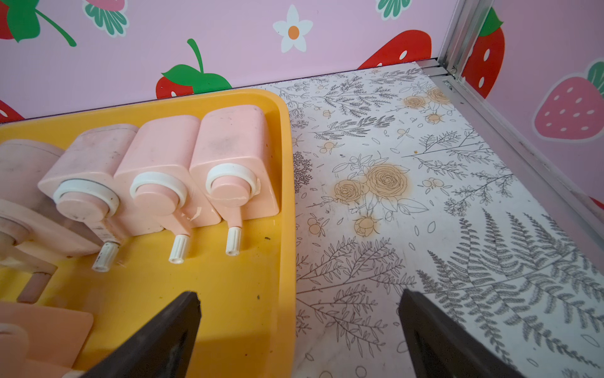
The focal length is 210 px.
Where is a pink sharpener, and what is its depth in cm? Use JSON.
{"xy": [231, 159], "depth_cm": 14.5}
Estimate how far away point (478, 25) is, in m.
0.327
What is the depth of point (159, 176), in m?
0.149
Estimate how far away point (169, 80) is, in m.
0.398
